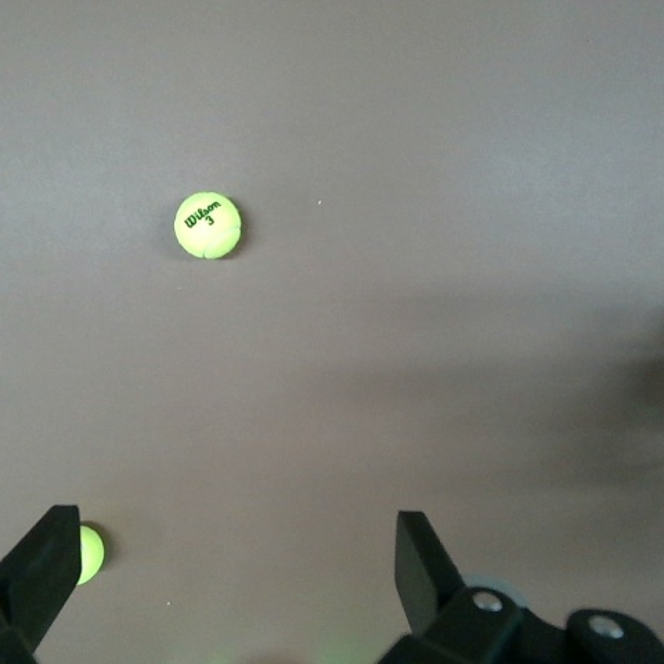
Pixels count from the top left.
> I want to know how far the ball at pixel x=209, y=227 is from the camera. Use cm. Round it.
54 cm.
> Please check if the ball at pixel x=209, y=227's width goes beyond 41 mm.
Yes.
